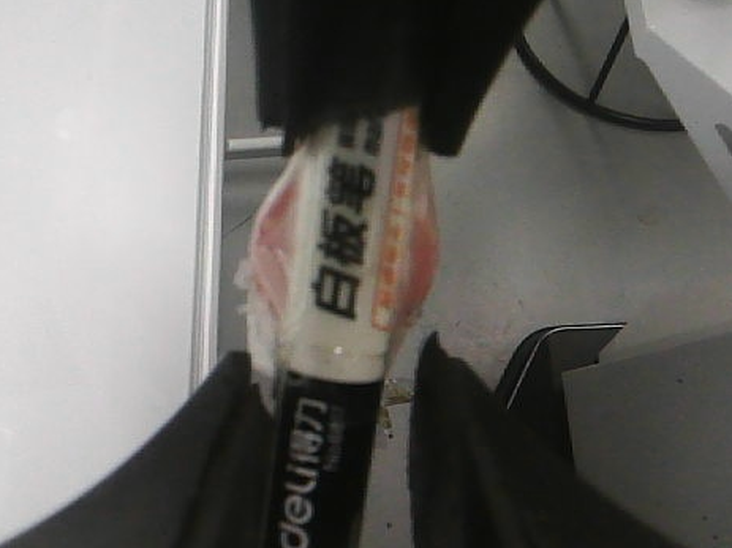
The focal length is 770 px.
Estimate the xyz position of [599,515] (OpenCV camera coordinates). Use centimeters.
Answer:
(2.4, 2.5, 8.2)

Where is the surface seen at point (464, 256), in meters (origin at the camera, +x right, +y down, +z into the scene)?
(0.151, -0.027, 1.199)

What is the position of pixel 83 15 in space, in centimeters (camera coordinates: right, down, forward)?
(-14.9, -13.7, 40.1)

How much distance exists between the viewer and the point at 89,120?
38.9 centimetres

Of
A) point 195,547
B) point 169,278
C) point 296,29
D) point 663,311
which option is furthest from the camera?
point 663,311

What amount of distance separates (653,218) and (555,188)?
0.501ft

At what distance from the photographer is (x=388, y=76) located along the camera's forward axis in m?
0.10

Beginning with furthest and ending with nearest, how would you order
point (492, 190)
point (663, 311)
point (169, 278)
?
1. point (492, 190)
2. point (663, 311)
3. point (169, 278)

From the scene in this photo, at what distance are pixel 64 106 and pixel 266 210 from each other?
0.977ft

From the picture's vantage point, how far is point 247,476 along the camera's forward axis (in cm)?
10.0

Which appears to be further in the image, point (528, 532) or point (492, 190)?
point (492, 190)

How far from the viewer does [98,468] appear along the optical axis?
35.3cm

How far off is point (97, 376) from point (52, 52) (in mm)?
161

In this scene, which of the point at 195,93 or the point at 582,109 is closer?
the point at 195,93

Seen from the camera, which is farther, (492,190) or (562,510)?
(492,190)

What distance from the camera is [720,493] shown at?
62.0 centimetres

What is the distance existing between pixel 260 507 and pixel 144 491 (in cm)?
3.1

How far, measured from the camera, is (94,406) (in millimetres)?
358

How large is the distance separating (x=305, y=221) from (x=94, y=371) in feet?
0.92

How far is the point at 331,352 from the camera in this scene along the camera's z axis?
0.362 feet

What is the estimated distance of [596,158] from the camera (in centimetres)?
124.5

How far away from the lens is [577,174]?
4.057 feet

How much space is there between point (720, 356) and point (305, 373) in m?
0.59
